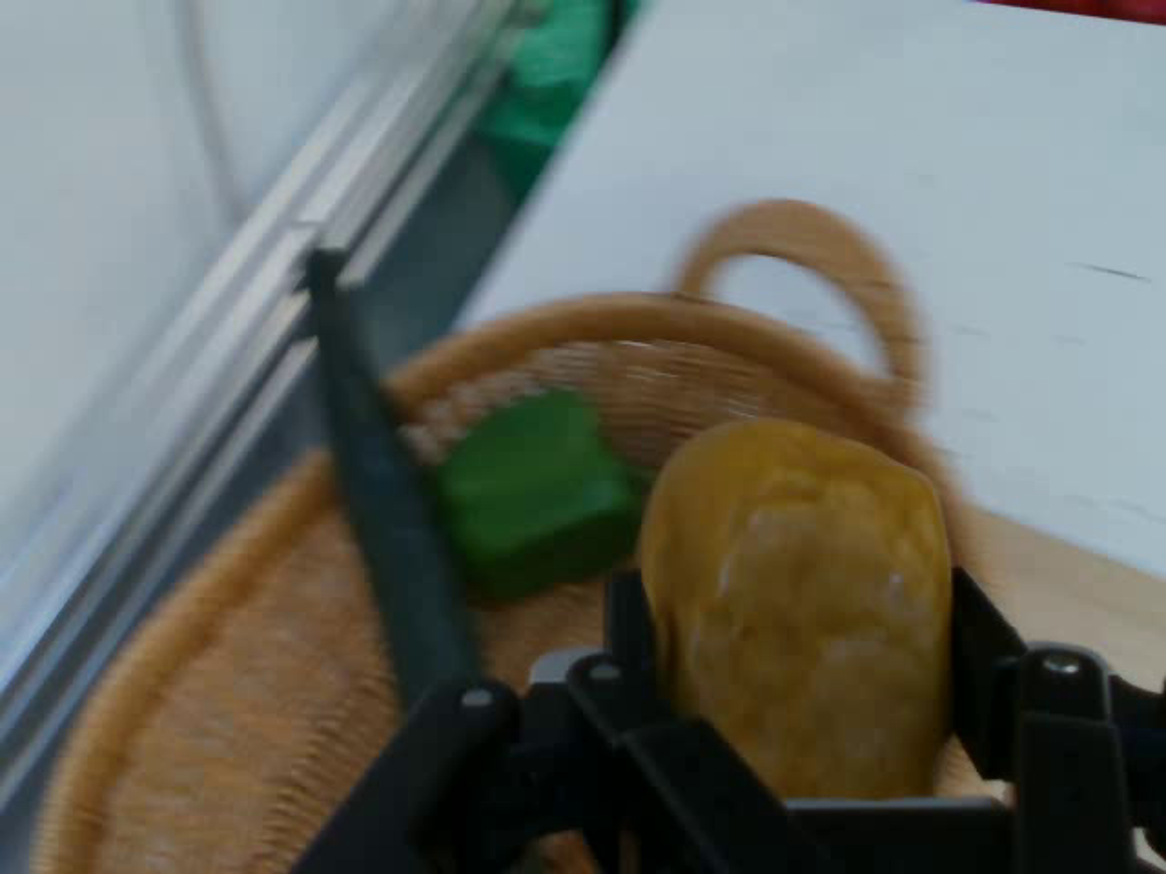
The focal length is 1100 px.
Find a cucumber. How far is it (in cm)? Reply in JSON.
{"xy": [394, 545], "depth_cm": 40.4}
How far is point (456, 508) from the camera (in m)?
0.424
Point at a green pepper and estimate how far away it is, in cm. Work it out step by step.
Location: (529, 497)
Opposite edges: (445, 526), (627, 461)
Apparent span = sqrt((627 - 445)^2 + (526 - 461)^2) = 193 px
Physical span ≈ 7.5 cm
Distance from the camera = focal length * physical span / apparent span = 1100 * 7.5 / 193 = 42.7 cm
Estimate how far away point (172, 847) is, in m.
0.407
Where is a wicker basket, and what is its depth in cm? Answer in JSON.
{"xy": [203, 729], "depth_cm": 42.7}
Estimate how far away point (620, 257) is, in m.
0.589
